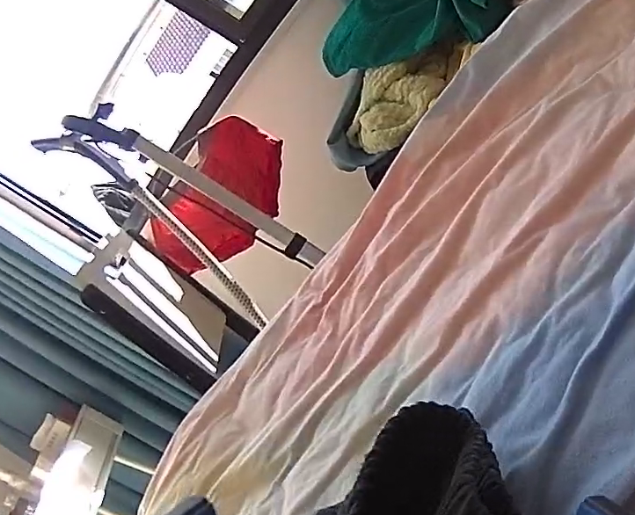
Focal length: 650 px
please estimate depth for the spot at pixel (x=29, y=384)
Options: 46 centimetres | 212 centimetres | 21 centimetres | 98 centimetres
212 centimetres
How long would a straight line from the spot at pixel (x=142, y=429) to the spot at pixel (x=132, y=141) be?
Options: 119 centimetres | 59 centimetres
119 centimetres
Which object has the greater depth, the spot at pixel (x=142, y=429) or the spot at pixel (x=228, y=198)?
Options: the spot at pixel (x=228, y=198) | the spot at pixel (x=142, y=429)
the spot at pixel (x=142, y=429)
Give me the difference in range between the spot at pixel (x=113, y=39) and the spot at pixel (x=606, y=137), the first being farther.
Options: 80 centimetres | 42 centimetres | 151 centimetres
151 centimetres
Range to the spot at pixel (x=70, y=173)?
Options: 215 centimetres | 104 centimetres | 442 centimetres | 51 centimetres
215 centimetres
Range to the spot at pixel (x=132, y=141)?
Options: 129 centimetres | 244 centimetres | 462 centimetres | 872 centimetres
129 centimetres
The spot at pixel (x=228, y=198) to the spot at pixel (x=29, y=384), how far?
Options: 126 centimetres | 64 centimetres
126 centimetres
I want to know how far the spot at pixel (x=70, y=173) is from the spot at pixel (x=606, y=137).
Options: 341 centimetres | 202 centimetres | 120 centimetres
202 centimetres
